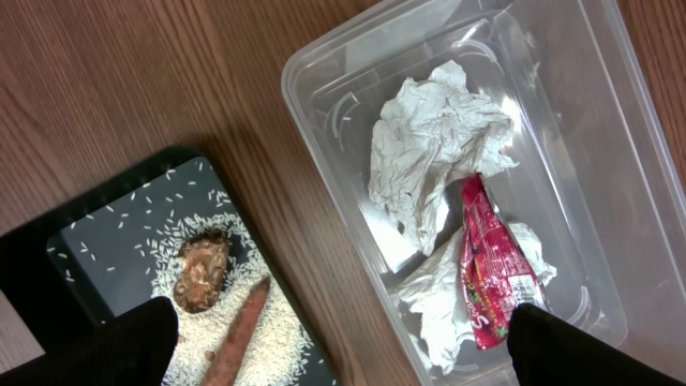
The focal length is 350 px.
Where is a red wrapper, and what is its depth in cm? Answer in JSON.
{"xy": [501, 285], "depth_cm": 27.3}
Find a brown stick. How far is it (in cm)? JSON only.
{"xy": [247, 320], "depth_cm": 29.2}
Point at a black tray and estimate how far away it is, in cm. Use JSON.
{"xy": [62, 307], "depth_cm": 29.6}
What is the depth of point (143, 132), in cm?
29.0
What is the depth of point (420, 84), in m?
0.271
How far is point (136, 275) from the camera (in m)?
0.302
